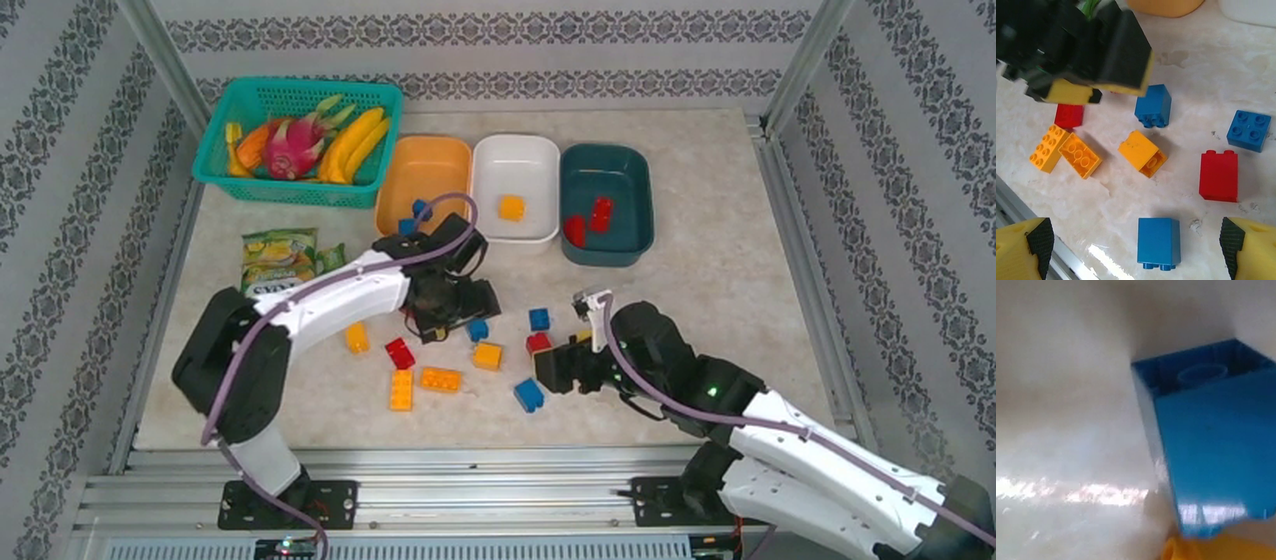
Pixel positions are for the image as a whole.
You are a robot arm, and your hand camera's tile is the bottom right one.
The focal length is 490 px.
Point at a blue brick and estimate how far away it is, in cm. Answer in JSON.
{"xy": [1218, 438], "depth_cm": 11.4}
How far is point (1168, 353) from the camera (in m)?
0.136
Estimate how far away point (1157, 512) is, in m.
0.154
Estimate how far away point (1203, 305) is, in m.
0.133
